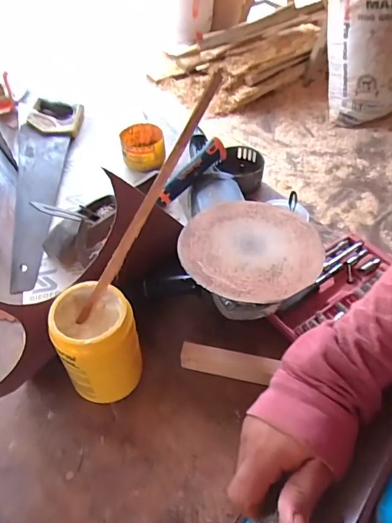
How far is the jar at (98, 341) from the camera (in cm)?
50.8
